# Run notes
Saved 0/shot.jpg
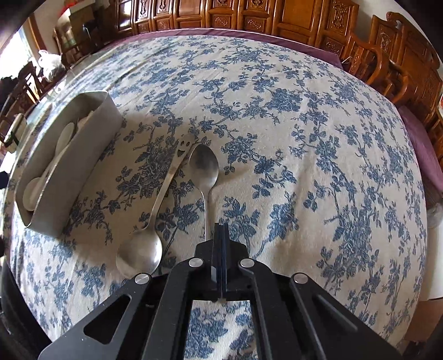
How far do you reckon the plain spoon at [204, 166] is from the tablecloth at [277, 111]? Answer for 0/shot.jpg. 12.8 cm
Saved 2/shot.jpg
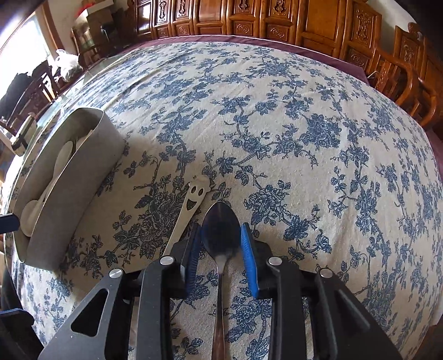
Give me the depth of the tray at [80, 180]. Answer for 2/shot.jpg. 13.1 cm
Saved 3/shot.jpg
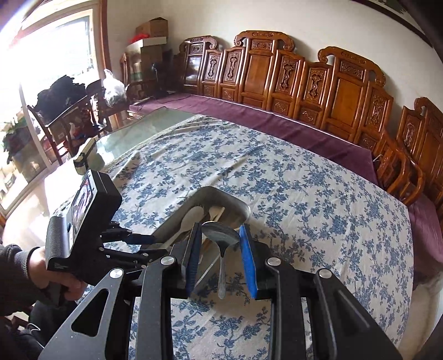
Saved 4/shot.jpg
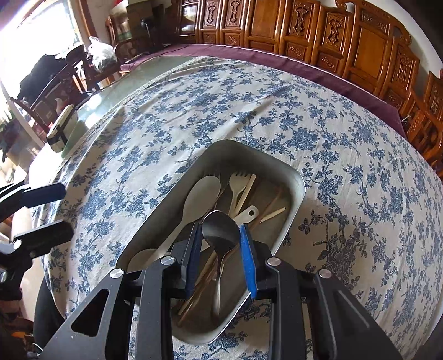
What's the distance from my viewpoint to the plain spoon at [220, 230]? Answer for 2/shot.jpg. 12.0 cm
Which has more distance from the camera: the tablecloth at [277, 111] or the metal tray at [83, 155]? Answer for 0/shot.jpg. the tablecloth
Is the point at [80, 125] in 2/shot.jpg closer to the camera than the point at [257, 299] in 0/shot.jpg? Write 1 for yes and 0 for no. 0
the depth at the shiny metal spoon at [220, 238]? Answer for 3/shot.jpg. 11.6 cm
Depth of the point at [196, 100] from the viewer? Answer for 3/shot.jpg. 131.7 cm
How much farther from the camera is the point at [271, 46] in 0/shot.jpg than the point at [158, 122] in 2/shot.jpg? 12.5 cm
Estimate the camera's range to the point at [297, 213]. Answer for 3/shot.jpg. 37.5 cm
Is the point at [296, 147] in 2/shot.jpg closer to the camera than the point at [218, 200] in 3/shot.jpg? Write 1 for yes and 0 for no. 1
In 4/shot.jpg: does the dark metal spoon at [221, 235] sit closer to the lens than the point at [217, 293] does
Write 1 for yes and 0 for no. 1
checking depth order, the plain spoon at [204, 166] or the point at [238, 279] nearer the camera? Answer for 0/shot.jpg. the point at [238, 279]
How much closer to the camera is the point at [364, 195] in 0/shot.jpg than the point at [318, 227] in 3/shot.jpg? 19.0 cm
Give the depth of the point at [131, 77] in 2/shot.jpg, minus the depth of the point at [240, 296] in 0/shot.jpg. 22.8 cm
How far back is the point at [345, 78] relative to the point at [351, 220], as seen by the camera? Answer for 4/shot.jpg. 46.0 cm
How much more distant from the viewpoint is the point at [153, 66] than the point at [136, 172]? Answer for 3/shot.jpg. 81.2 cm
